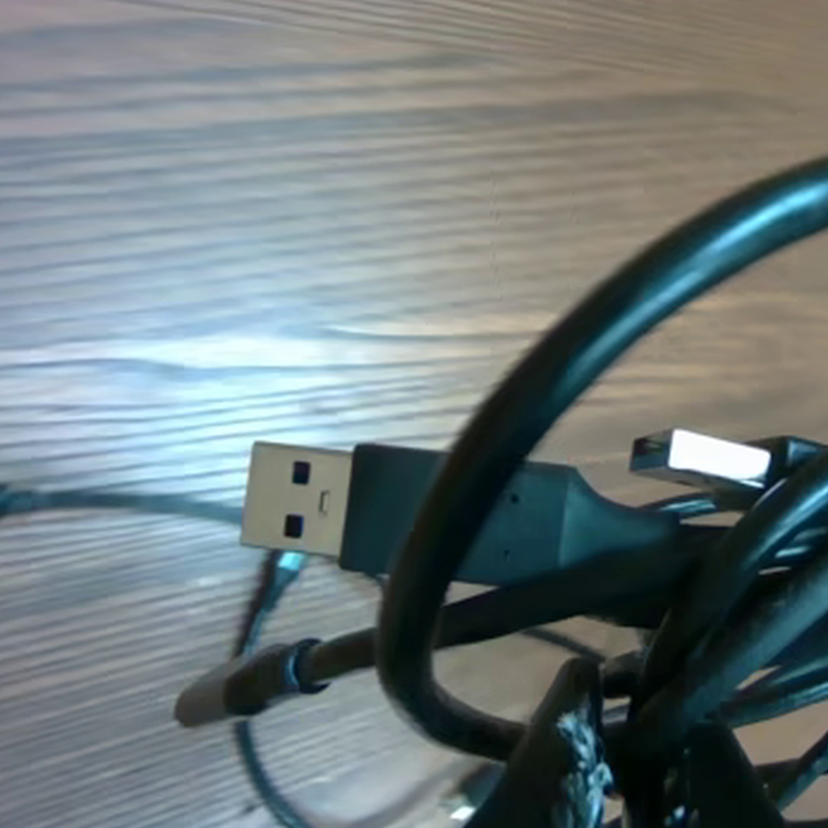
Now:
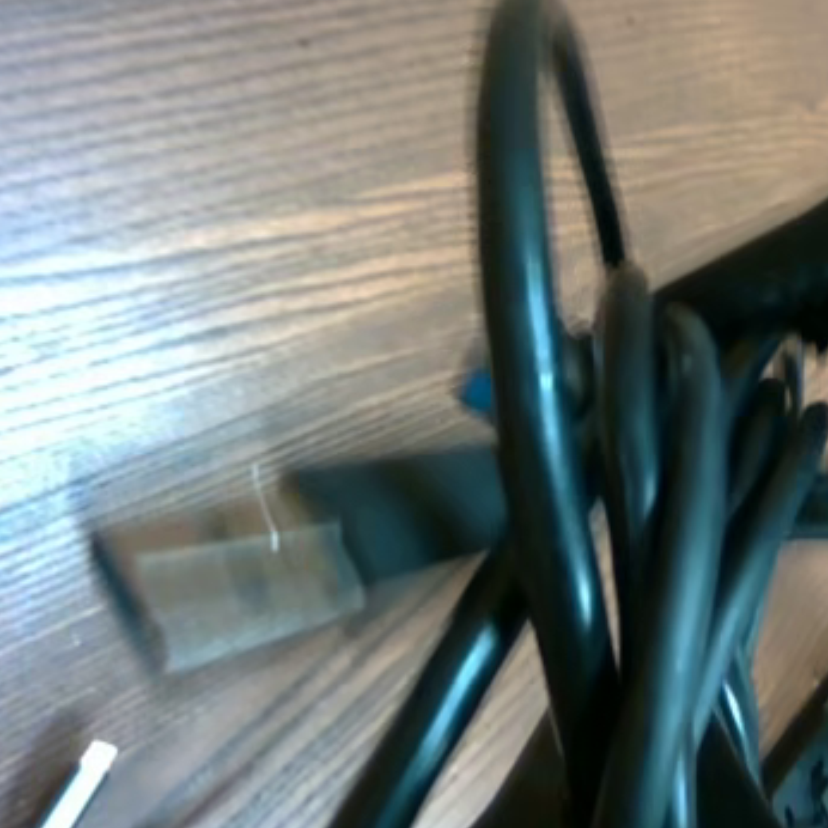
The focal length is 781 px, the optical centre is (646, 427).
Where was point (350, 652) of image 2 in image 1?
hidden
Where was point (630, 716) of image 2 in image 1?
on the gripper
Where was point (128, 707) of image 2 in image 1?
[349, 729]
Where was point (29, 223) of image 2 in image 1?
[380, 291]
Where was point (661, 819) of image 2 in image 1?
on the gripper
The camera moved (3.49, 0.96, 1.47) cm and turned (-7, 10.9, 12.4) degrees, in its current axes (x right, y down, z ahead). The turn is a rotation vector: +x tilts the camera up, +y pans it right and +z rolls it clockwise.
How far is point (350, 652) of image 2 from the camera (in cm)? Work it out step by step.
Match in image 1: hidden, so can't triangulate
Depth by eye ≈ 30.8 cm
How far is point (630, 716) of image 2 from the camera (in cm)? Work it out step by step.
Match in image 1: it moves with the camera, so can't triangulate
Depth by eye ≈ 6.7 cm
